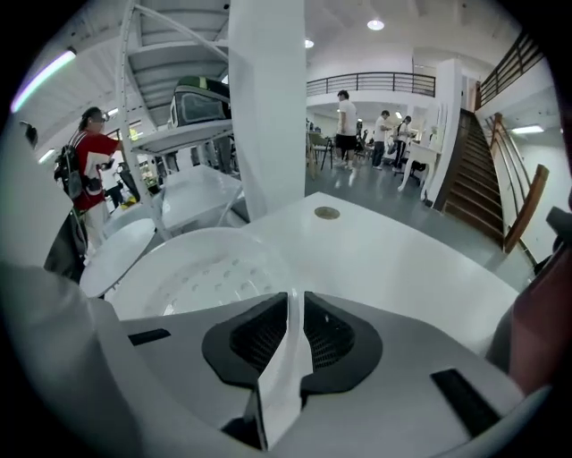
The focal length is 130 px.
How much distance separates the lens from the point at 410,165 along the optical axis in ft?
5.256

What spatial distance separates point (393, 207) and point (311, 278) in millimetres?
1964

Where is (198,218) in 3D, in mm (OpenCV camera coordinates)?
(-507, -51, 652)

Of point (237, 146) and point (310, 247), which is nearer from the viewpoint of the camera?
point (310, 247)

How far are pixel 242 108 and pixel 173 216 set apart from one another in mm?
676

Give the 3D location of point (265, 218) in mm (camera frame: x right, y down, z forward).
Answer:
(-57, -21, 296)

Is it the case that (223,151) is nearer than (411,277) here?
No

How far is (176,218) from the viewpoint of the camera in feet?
2.016

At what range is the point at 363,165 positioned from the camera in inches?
127.74

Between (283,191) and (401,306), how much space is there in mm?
584

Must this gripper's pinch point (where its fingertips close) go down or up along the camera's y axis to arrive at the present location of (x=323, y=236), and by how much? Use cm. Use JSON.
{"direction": "up", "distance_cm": 3.7}

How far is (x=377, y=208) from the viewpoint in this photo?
153.6cm

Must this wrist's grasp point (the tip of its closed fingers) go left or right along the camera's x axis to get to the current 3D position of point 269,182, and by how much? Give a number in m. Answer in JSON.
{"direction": "left", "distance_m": 0.085}

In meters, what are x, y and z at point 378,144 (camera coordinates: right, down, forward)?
(2.270, -2.189, 2.839)

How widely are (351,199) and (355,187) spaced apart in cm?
49.1

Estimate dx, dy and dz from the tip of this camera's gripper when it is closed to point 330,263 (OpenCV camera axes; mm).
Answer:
(65, 0, 89)

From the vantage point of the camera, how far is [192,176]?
1.343 meters

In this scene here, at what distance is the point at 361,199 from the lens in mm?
1745

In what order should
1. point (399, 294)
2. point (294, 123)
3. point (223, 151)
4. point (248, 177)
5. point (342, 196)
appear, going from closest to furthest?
point (399, 294) → point (294, 123) → point (248, 177) → point (342, 196) → point (223, 151)

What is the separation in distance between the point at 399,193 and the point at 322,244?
8.155 ft

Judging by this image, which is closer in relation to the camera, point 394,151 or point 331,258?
point 331,258

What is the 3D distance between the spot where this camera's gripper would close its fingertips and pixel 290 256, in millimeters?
104

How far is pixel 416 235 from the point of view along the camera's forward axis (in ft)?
0.758

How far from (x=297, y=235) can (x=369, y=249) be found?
131 millimetres

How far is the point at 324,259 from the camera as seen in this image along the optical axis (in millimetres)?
201

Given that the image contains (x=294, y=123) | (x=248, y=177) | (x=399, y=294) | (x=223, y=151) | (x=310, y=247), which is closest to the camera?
(x=399, y=294)

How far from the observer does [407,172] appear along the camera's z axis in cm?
166.8
